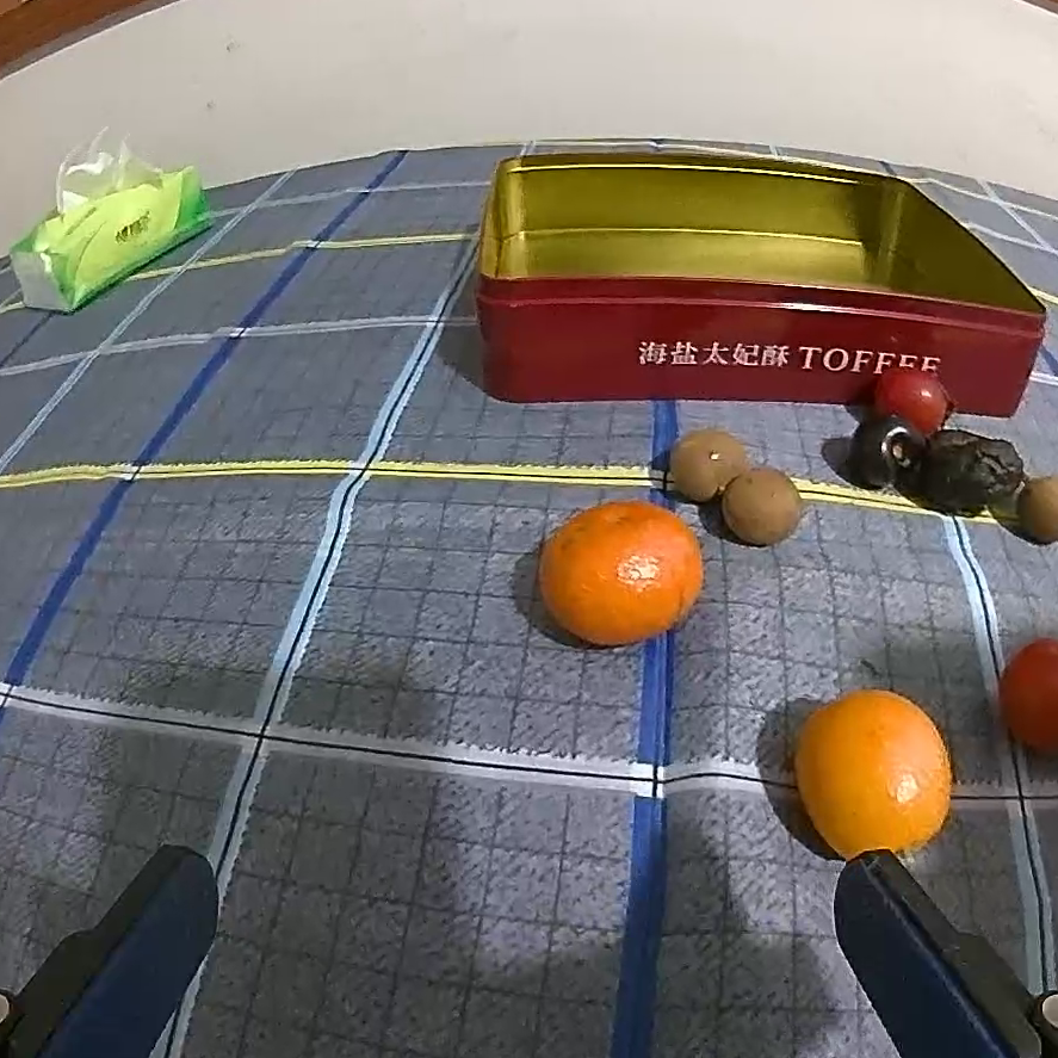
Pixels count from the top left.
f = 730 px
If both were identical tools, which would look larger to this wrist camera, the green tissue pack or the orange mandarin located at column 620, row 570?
The orange mandarin.
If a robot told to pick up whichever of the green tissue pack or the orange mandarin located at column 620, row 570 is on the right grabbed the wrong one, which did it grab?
The green tissue pack.
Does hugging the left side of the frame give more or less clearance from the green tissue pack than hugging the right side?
Less.
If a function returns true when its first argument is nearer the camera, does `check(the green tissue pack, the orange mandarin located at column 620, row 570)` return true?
No.
